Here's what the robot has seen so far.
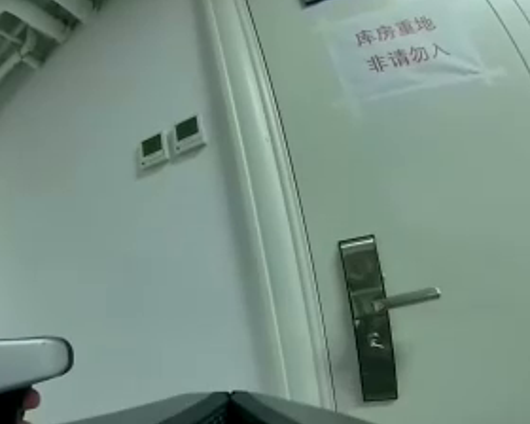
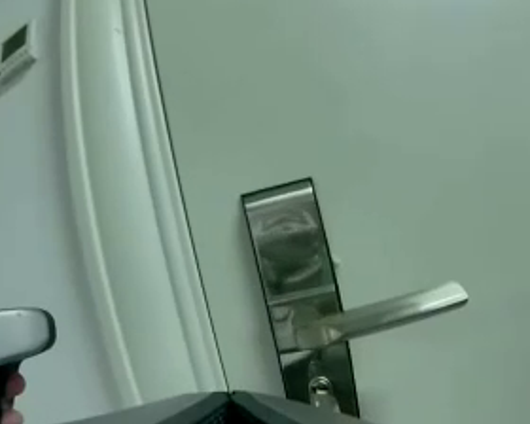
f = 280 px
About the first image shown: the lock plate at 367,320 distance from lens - 20.4in.
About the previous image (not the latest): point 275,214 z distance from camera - 23.3in.
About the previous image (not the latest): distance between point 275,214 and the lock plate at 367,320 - 11.0in.
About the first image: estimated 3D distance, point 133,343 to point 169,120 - 24.0in.
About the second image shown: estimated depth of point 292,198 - 10.3in.
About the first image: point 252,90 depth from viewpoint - 25.2in.
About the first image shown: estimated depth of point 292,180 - 23.6in.
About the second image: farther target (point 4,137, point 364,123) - Point 4,137.
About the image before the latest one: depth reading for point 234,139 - 25.0in.
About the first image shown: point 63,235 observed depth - 31.7in.
